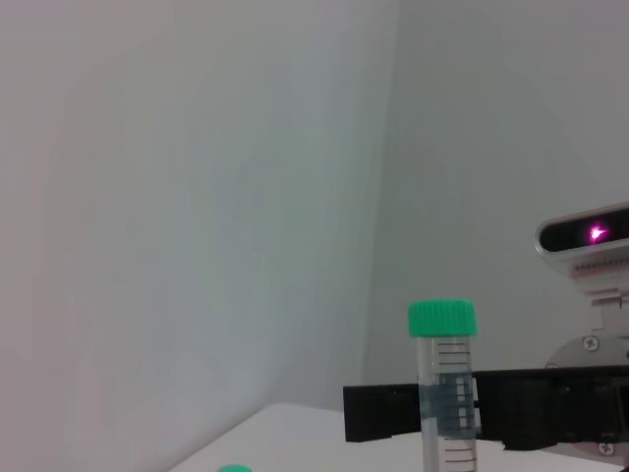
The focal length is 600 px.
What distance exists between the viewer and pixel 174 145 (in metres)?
0.575

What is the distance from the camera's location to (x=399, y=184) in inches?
45.04

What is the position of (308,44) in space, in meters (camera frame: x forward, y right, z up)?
(0.818, 0.000, 0.264)

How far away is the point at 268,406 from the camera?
791 millimetres

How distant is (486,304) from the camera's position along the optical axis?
1.093m

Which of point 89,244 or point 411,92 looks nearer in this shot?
point 89,244

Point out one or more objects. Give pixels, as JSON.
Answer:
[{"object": "tube", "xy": [445, 389]}]

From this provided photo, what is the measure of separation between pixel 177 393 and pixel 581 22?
0.906 metres

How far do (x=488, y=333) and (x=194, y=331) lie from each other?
0.646 meters

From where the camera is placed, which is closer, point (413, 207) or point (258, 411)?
point (258, 411)

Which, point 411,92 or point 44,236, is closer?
point 44,236

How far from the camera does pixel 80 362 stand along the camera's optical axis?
19.44 inches

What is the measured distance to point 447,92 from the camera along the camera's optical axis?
111.2 cm

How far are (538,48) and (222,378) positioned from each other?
2.604 ft

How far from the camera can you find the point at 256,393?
30.47 inches

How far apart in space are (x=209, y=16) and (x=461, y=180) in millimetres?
641

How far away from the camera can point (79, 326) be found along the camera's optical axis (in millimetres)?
489

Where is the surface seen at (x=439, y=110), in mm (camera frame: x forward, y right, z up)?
(1118, 245, 238)
